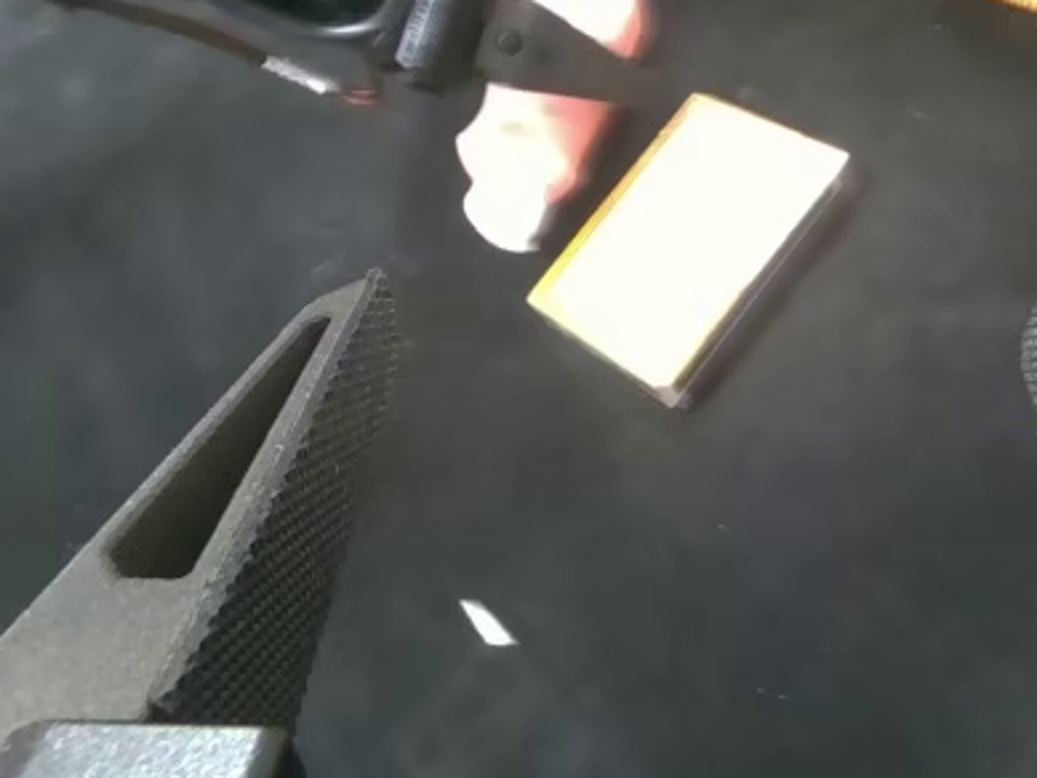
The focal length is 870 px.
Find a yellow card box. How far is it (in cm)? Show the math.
Location: (646, 289)
Edges: (603, 355), (770, 120)
Size in the image = √((770 − 603)² + (355 − 120)²) = 288 px
Actual size ≈ 9.7 cm
Distance = focal length × actual size / size in the image = 870 × 9.7 / 288 = 29.3 cm
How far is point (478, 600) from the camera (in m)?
0.275
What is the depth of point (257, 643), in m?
0.085
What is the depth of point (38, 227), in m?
0.439
